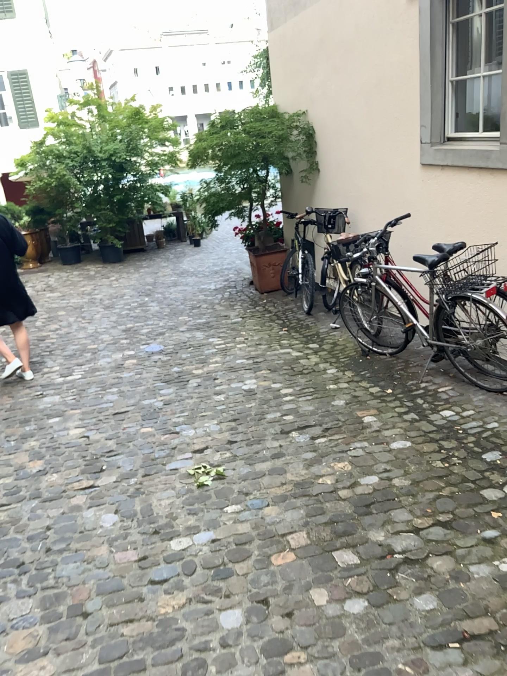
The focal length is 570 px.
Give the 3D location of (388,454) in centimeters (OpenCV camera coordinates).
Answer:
(73, 67, 305)

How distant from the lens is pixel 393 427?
3.36 m

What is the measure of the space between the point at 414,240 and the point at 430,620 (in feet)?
11.4

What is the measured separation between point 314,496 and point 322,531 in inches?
11.0

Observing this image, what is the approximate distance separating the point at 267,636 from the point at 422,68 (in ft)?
13.2

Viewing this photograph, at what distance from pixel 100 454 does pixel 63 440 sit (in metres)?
0.38

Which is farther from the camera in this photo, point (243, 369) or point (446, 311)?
point (243, 369)

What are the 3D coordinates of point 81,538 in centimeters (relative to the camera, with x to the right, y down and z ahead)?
(-77, 94, 256)

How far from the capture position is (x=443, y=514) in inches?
97.6

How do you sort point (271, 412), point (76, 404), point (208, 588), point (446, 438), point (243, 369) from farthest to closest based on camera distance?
point (243, 369), point (76, 404), point (271, 412), point (446, 438), point (208, 588)

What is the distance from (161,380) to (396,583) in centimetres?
282

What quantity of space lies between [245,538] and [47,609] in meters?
0.82

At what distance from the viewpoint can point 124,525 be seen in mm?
2631

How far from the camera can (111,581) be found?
7.43 feet

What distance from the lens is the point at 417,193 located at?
471 centimetres

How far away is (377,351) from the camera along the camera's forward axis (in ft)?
15.1

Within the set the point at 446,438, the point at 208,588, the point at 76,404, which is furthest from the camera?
the point at 76,404

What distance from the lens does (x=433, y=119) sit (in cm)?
424

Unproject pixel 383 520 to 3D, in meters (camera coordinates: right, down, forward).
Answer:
(0.57, 0.83, 2.48)

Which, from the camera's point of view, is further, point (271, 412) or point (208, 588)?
point (271, 412)

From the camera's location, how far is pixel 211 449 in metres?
3.32

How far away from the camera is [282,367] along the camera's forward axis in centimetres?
461
